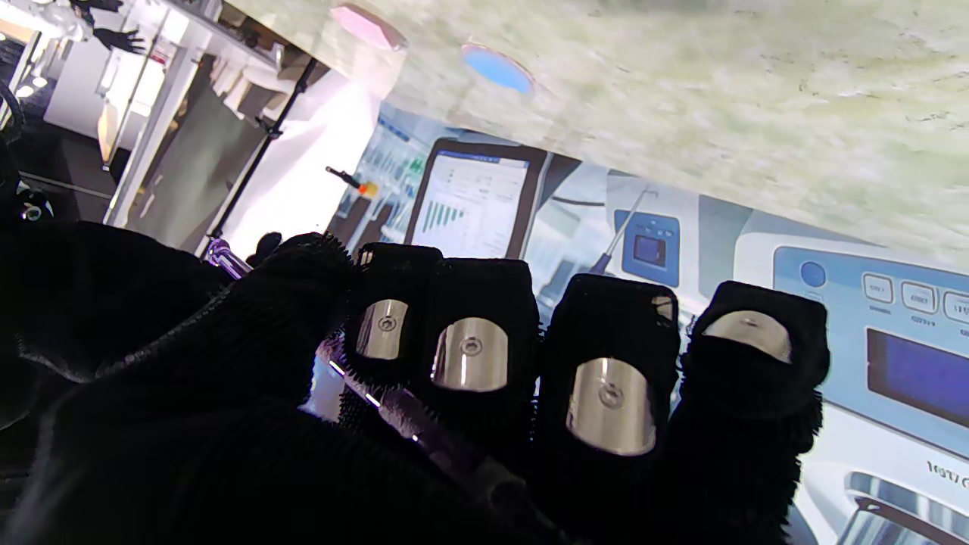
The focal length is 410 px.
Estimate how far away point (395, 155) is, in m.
1.12
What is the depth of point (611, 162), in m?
0.60
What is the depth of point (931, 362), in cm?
40.4
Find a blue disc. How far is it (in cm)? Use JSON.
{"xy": [496, 67], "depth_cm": 44.8}
